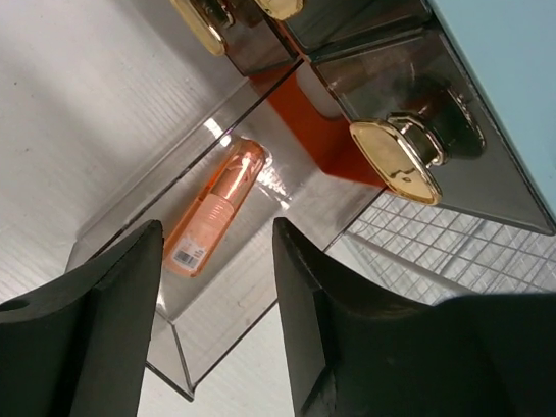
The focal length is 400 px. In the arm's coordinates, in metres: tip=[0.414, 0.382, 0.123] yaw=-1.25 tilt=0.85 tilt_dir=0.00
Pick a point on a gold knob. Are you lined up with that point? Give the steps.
Gold knob: at (203, 9)
Going straight down, the gripper lands at: (172, 197)
Offset right in the picture ~ 0.007 m
Offset up in the picture ~ 0.090 m
Picture right, in the arm's axes = (cos(yaw), sin(yaw)) = (cos(-1.25), sin(-1.25)) = (0.315, -0.949)
Picture up, in the arm's axes = (-sin(yaw), cos(yaw)) = (0.949, 0.315)
Move = offset right * picture right + offset up * picture up = 0.007 * (0.315, -0.949) + 0.090 * (0.949, 0.315) = (0.088, 0.022) m
Target = tip + move = (0.414, 0.382) + (0.088, 0.022) = (0.502, 0.404) m
Distance to move = sqrt(0.088**2 + 0.022**2) = 0.091 m
Lined up (within 0.02 m)? 0.091 >= 0.02, so no
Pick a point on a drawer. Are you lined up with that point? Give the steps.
Drawer: at (423, 126)
Going straight down, the gripper lands at: (172, 197)
Offset right in the picture ~ 0.061 m
Offset up in the picture ~ 0.035 m
Picture right, in the arm's axes = (cos(yaw), sin(yaw)) = (cos(-1.25), sin(-1.25)) = (0.315, -0.949)
Picture up, in the arm's axes = (-sin(yaw), cos(yaw)) = (0.949, 0.315)
Move = offset right * picture right + offset up * picture up = 0.061 * (0.315, -0.949) + 0.035 * (0.949, 0.315) = (0.052, -0.047) m
Target = tip + move = (0.414, 0.382) + (0.052, -0.047) = (0.466, 0.335) m
Distance to move = sqrt(0.052**2 + (-0.047)**2) = 0.070 m
Lined up (within 0.02 m)? 0.070 >= 0.02, so no
